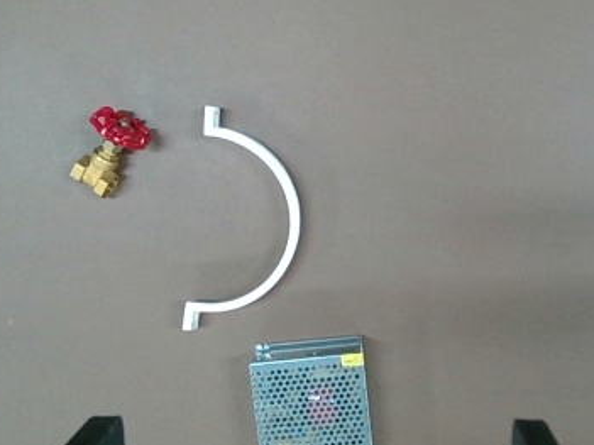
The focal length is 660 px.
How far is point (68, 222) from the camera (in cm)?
59.2
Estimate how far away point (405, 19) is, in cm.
57.9
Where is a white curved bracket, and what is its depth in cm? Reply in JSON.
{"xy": [212, 114], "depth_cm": 56.3}
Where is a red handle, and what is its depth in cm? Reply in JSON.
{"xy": [129, 132], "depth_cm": 54.9}
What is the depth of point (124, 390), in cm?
60.2
